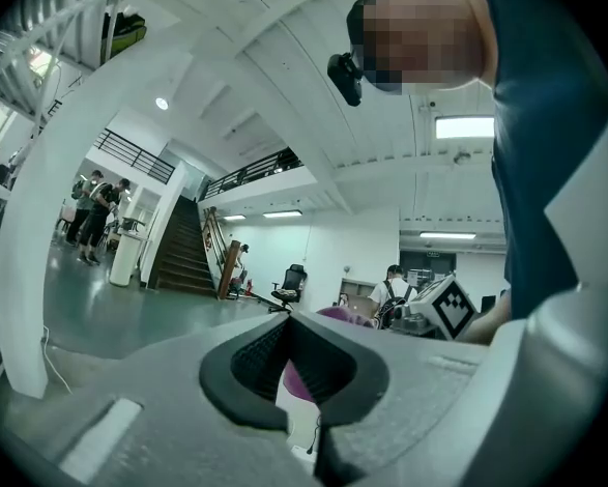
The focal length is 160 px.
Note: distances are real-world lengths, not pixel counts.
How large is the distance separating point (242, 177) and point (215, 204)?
1.24 meters

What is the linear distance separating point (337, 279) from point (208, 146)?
746.7 cm

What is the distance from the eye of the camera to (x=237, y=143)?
598.4 centimetres

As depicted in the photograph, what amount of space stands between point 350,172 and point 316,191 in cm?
70.2

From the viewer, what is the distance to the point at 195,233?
403.2 centimetres

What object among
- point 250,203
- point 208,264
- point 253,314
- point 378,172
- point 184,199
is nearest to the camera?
point 378,172

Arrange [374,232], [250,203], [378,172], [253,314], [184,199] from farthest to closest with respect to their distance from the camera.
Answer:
[184,199], [250,203], [374,232], [253,314], [378,172]

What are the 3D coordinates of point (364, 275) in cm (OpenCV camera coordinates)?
(116.3, 61.4, 293.2)

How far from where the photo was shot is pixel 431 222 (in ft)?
10.48

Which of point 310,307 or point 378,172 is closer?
point 378,172

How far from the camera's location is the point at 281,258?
13.507ft

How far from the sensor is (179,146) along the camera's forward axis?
511.9 centimetres

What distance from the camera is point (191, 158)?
5850 mm

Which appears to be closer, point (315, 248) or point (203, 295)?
point (203, 295)

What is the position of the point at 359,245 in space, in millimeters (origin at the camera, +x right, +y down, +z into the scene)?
(1147, 36, 3139)

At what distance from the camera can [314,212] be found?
12.976 feet

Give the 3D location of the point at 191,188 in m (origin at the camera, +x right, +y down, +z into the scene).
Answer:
(-5.622, -2.758, 6.431)

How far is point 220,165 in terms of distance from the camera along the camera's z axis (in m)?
6.24

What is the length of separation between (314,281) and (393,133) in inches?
118.33

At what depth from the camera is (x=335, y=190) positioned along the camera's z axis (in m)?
2.54

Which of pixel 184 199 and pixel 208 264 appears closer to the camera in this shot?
pixel 208 264

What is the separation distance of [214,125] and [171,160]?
2693 millimetres

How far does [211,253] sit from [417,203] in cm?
517.9
